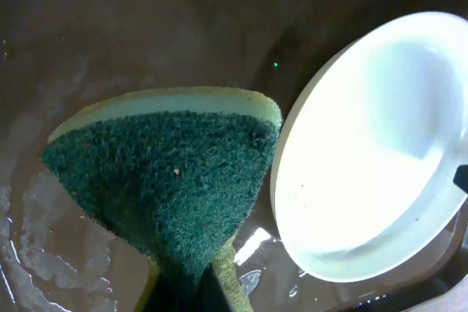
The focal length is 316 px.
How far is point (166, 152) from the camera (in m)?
0.075
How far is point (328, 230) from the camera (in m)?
0.244
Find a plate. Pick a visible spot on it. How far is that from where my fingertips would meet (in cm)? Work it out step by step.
Where the fingertips would meet: pixel (188, 278), depth ≈ 9.5 cm
Plate: pixel (384, 138), depth ≈ 22.8 cm
Forward = object depth − fingertip depth = 22.8 − 9.5 = 13.3 cm
Right of the fingertips ≈ 14.1 cm
Down from the fingertips ≈ -5.5 cm
Straight-line distance = √(forward² + right² + down²) = √(13.3² + 14.1² + (-5.5)²) = 20.1 cm
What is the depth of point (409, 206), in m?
0.263
